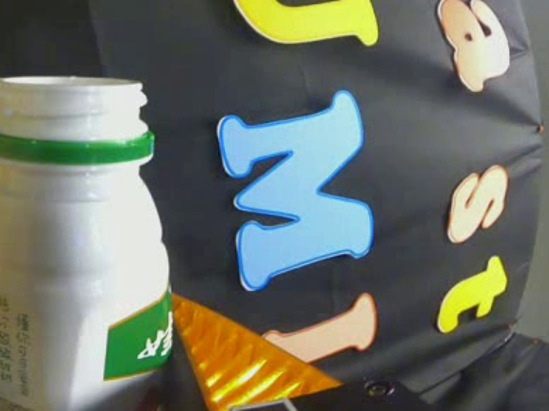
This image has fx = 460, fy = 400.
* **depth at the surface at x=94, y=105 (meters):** 0.09
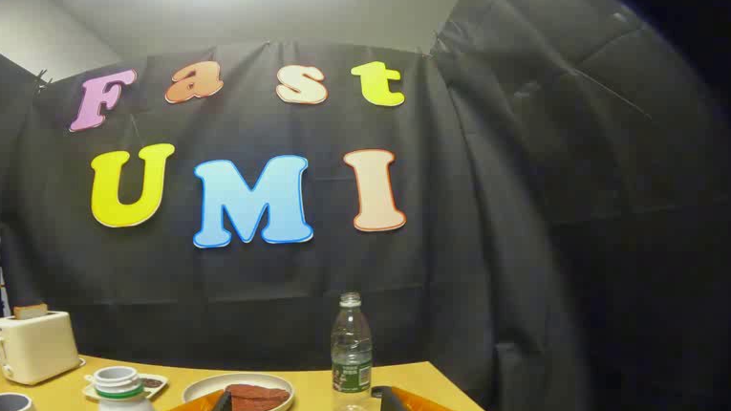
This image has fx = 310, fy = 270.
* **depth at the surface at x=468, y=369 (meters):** 0.75
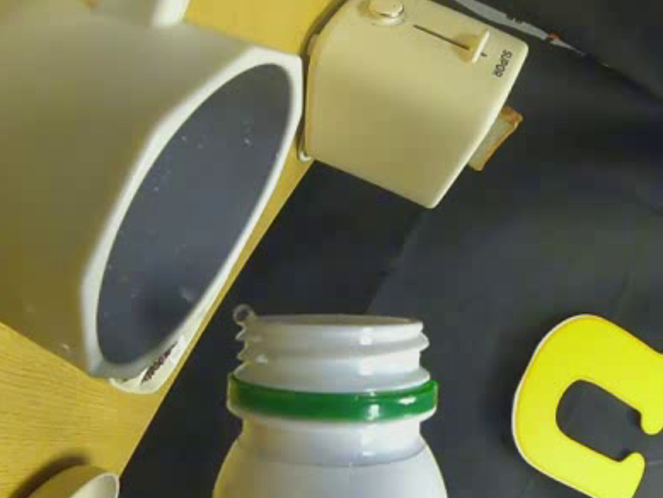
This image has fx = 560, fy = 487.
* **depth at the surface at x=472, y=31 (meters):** 0.44
